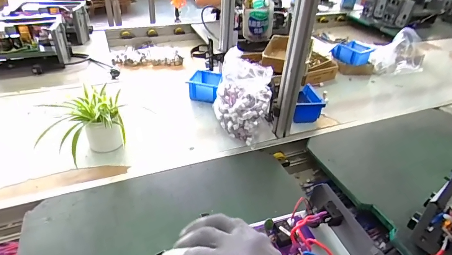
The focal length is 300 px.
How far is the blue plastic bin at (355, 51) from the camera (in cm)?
129.0
